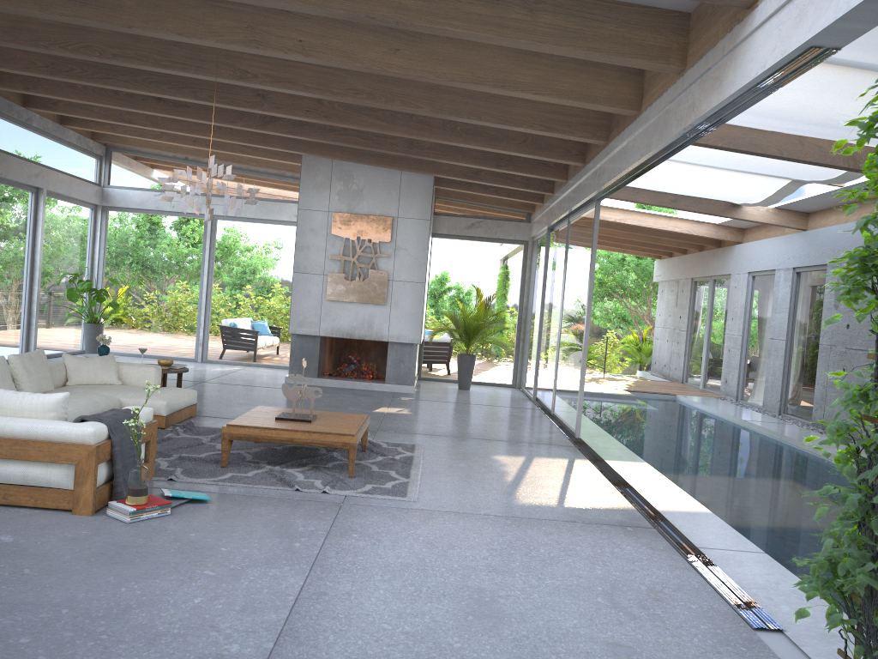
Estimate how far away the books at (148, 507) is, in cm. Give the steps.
Opposite edges: (109, 508), (166, 499)
Real size ≈ 34.5 cm
Size in pixels = √((166 − 109)² + (508 − 499)²) = 58 px
Focal length ≈ 760 px
Depth = focal length × real size / size in pixels = 760 × 34.5 / 58 = 452.1 cm
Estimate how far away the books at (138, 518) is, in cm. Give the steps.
Opposite edges: (106, 513), (170, 513)
Real size ≈ 38.5 cm
Size in pixels = 170 − 106 = 64 px
Depth = focal length × real size / size in pixels = 760 × 38.5 / 64 = 457.2 cm
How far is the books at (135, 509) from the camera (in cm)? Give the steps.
Opposite edges: (107, 509), (171, 507)
Real size ≈ 38.4 cm
Size in pixels = √((171 − 107)² + (509 − 507)²) = 64 px
Depth = focal length × real size / size in pixels = 760 × 38.4 / 64 = 456.0 cm
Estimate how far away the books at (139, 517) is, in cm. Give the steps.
Opposite edges: (106, 514), (170, 513)
Real size ≈ 38.5 cm
Size in pixels = √((170 − 106)² + (514 − 513)²) = 64 px
Depth = focal length × real size / size in pixels = 760 × 38.5 / 64 = 457.2 cm
